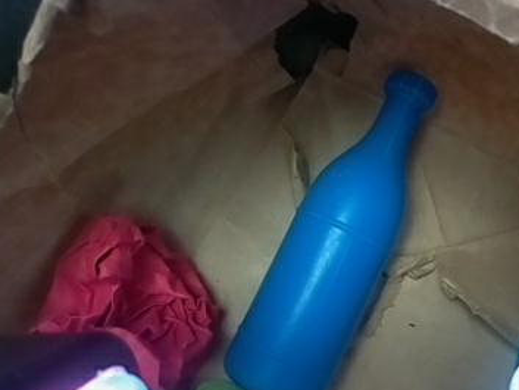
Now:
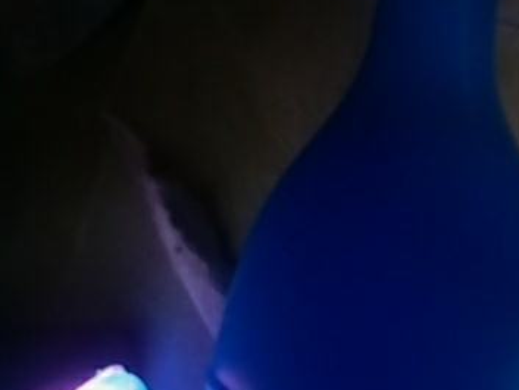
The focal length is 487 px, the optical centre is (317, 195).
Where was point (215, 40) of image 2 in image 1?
[323, 108]
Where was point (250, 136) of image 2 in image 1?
[327, 147]
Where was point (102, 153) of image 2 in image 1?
[270, 140]
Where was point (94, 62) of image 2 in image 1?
[275, 104]
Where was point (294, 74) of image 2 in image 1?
[349, 128]
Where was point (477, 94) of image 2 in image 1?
[394, 153]
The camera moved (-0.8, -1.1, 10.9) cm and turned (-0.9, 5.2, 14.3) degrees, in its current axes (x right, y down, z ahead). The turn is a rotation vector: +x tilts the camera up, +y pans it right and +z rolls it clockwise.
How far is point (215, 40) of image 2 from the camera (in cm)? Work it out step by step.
Same point in image 1: (323, 108)
Lens distortion: small
With the camera's turn undone = (323, 108) rotated by (0.9, -5.2, -14.3) degrees = (256, 106)
Disparity in y = 106 - 40 = 66 px
Pixels from centre = 106 - 195 = -89 px
Depth = (focal length * move down - pixels from centre * move ahead) / disparity = (487 * (-1.1) - (-89) * 10.9) / 66 = (-535.7 - (-970.1)) / 66 = 434.4 / 66 = 6.6 cm
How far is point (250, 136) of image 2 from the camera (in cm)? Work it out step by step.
Same point in image 1: (327, 147)
Lens distortion: small
With the camera's turn undone = (327, 147) rotated by (0.9, -5.2, -14.3) degrees = (270, 144)
Disparity in x = 270 - 250 = 20 px
Pixels from centre = 270 - 317 = -47 px
Depth = (focal length * move right - pixels from centre * move ahead) / disparity = (487 * (-0.8) - (-47) * 10.9) / 20 = (-389.6 - (-512.3)) / 20 = 122.7 / 20 = 6.1 cm
